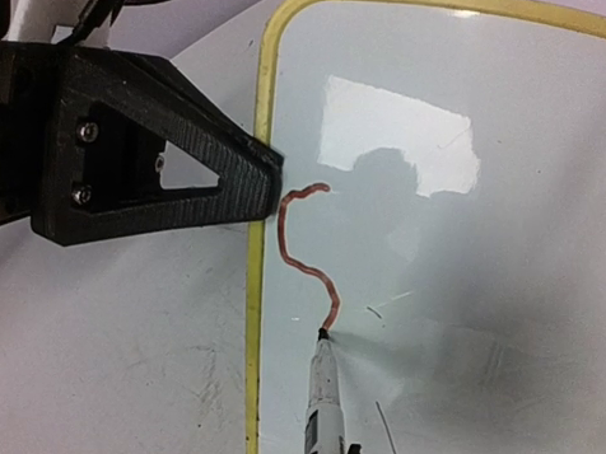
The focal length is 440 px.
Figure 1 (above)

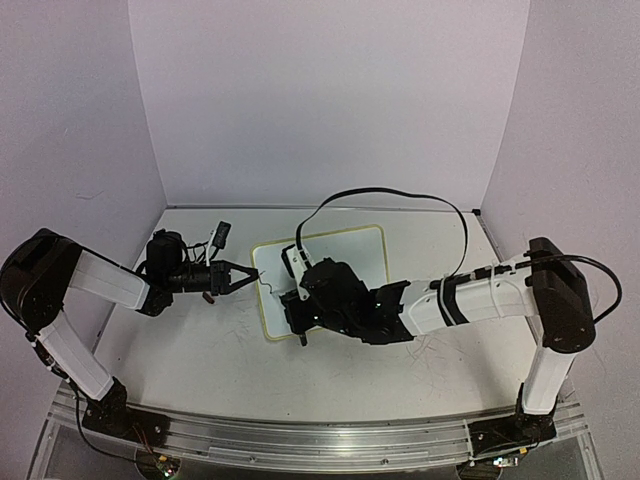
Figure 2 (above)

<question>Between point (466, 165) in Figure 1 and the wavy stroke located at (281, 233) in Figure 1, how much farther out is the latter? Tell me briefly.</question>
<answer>Roughly 3.2 centimeters farther from the camera.</answer>
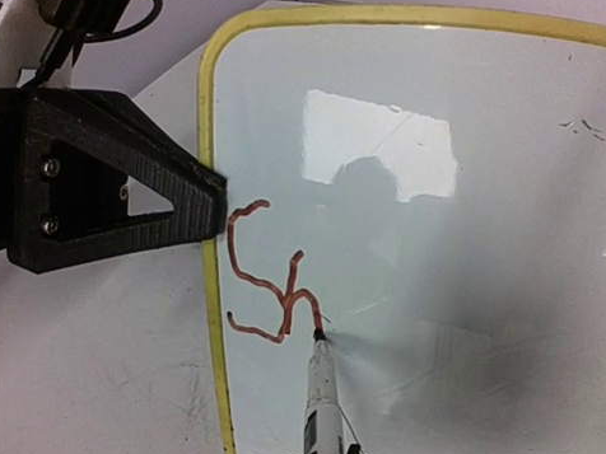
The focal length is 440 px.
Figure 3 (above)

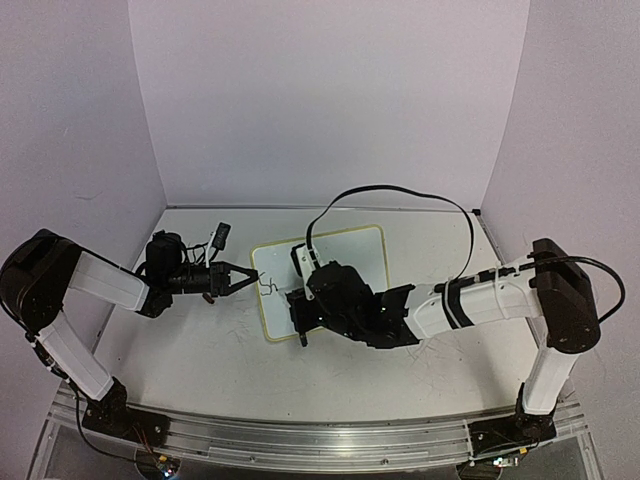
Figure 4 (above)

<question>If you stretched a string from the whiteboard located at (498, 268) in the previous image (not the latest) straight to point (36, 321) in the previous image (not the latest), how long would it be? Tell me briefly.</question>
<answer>36.7 centimeters or so.</answer>
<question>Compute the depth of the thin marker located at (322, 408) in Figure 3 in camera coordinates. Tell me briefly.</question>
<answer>Roughly 10.5 centimeters from the viewpoint.</answer>
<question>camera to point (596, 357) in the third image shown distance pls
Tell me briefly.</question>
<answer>10.6 centimeters or so.</answer>
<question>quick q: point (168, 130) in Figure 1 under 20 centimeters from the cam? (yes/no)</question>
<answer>Yes.</answer>
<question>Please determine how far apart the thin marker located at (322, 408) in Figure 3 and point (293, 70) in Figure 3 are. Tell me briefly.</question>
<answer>Around 9.4 centimeters, point to point.</answer>
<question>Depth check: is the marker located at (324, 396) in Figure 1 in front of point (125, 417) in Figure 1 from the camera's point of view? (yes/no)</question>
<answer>Yes.</answer>
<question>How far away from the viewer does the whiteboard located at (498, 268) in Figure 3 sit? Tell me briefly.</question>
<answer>Roughly 11.4 centimeters.</answer>
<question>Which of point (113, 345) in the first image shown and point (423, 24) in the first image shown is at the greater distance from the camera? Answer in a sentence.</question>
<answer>Point (113, 345) in the first image shown is the farther one.</answer>
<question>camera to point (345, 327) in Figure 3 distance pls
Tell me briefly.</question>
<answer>14.0 centimeters.</answer>
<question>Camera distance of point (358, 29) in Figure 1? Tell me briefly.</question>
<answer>11.1 centimeters from the camera.</answer>
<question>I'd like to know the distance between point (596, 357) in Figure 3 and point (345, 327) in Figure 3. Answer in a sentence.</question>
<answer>The distance is about 8.1 centimeters.</answer>
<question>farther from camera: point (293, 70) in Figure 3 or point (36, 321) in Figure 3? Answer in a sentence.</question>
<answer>My answer is point (36, 321) in Figure 3.</answer>
